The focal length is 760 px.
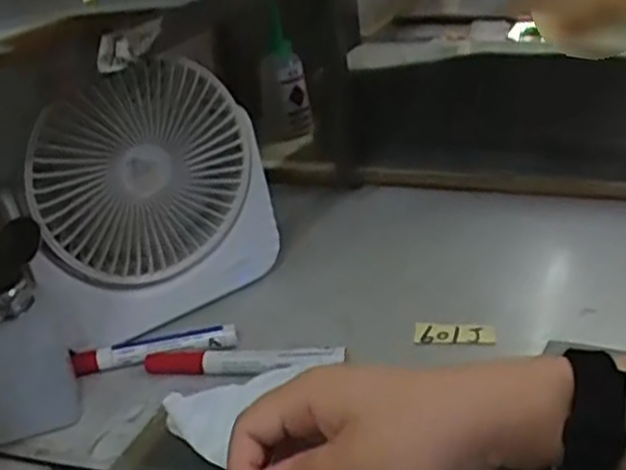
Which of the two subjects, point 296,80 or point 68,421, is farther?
point 296,80

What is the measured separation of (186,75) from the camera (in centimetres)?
54.5

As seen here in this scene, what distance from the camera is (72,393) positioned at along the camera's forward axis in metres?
0.523

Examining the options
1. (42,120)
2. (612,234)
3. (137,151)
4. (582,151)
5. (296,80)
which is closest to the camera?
(42,120)

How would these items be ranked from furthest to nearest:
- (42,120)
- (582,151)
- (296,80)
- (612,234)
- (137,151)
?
(296,80) > (582,151) > (612,234) > (137,151) > (42,120)

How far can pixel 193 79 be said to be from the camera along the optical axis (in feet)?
1.809

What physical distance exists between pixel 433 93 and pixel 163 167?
1.346ft

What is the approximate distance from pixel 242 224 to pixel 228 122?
0.279 ft

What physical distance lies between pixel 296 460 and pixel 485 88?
59.9cm

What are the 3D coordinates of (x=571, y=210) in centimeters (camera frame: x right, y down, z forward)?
(24.3, -2.3, 70.9)

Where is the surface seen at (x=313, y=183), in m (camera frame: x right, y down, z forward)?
(0.001, -0.056, 0.830)

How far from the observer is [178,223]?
58.6 centimetres

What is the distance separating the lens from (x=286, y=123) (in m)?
0.985

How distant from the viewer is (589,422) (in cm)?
34.1

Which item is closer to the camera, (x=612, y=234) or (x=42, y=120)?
(x=42, y=120)

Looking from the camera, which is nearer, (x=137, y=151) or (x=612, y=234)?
(x=137, y=151)

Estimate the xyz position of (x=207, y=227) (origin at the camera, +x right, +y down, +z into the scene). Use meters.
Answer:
(-0.082, -0.006, 0.598)

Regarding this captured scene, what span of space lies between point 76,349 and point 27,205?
4.57 inches

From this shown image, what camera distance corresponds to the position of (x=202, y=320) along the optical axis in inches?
24.10

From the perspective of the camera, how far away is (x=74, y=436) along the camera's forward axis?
0.500 meters

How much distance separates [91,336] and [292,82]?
0.478 metres

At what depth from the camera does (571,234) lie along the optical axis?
2.377 ft

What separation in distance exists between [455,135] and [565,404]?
21.62 inches
